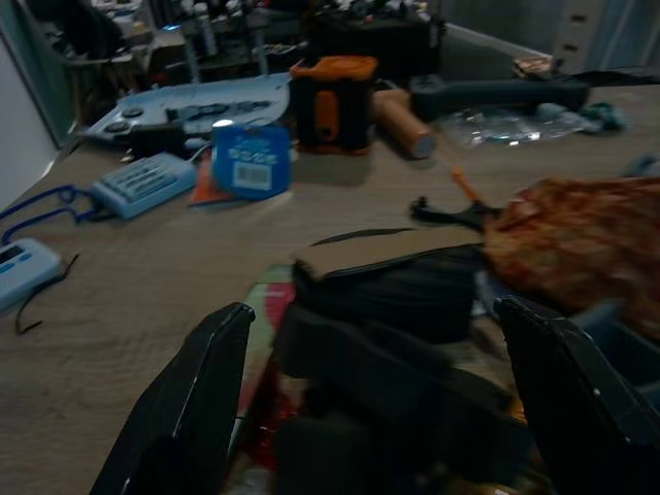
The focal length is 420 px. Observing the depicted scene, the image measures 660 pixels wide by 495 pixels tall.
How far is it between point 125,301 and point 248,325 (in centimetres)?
22.5

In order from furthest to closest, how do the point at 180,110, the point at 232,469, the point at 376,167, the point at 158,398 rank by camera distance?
1. the point at 180,110
2. the point at 376,167
3. the point at 232,469
4. the point at 158,398

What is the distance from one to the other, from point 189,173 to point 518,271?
11.92 inches

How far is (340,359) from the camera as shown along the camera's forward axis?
148mm

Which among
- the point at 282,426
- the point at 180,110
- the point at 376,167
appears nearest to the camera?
the point at 282,426

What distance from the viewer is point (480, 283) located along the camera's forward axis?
26.1 cm

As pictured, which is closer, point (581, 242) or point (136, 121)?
point (581, 242)

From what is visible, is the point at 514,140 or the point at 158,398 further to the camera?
the point at 514,140

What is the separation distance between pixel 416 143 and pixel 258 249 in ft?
0.659

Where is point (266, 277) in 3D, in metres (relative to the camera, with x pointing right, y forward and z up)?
(-0.042, 0.265, -0.018)

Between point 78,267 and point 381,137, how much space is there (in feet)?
1.086

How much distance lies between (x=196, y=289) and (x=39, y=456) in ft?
0.410

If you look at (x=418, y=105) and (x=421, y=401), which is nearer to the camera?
(x=421, y=401)

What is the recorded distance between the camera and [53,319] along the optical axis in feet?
0.926

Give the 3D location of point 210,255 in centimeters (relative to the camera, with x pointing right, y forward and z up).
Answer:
(-9.6, 33.0, -0.4)

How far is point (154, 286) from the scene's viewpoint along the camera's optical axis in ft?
0.995

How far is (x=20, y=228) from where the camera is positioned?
0.375m

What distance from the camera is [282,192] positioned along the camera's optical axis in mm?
400

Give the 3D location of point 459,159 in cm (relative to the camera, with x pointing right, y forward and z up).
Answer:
(12.7, 43.6, 9.2)

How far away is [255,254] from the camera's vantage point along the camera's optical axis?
0.328 metres

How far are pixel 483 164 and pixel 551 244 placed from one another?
193 millimetres

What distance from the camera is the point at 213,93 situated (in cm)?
60.3

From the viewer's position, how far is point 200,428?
2.89 inches
